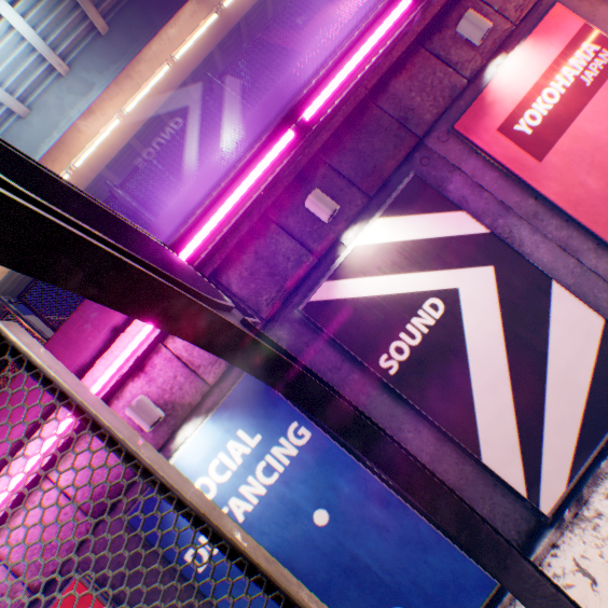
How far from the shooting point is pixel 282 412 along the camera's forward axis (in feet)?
15.8

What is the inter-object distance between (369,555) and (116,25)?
15041 millimetres

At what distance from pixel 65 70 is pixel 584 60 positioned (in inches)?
518

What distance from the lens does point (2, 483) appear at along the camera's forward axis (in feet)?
15.9

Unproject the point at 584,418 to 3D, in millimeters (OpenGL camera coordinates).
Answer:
(3823, -1557, -4626)

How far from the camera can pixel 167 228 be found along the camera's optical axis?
5262mm

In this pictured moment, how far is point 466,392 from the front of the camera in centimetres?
472

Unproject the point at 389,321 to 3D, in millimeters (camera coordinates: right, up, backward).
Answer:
(1212, -245, -4846)

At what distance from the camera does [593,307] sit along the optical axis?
16.0ft

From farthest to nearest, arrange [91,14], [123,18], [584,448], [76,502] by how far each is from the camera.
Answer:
1. [123,18]
2. [91,14]
3. [584,448]
4. [76,502]

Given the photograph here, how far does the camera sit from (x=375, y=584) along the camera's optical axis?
4589 millimetres

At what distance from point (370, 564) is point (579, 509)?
9.41ft

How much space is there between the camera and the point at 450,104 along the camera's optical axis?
517 cm

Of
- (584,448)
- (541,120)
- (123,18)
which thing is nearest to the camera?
(584,448)

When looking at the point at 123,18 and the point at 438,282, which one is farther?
the point at 123,18

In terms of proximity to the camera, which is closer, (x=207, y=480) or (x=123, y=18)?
(x=207, y=480)

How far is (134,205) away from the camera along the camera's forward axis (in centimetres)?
573

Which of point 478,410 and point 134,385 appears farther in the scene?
point 134,385

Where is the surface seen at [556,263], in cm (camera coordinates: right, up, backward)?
(371, 60, -494)

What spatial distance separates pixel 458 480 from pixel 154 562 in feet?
14.2

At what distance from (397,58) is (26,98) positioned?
37.8 feet

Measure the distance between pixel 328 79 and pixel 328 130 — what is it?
2.65 feet

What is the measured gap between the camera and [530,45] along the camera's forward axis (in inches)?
200
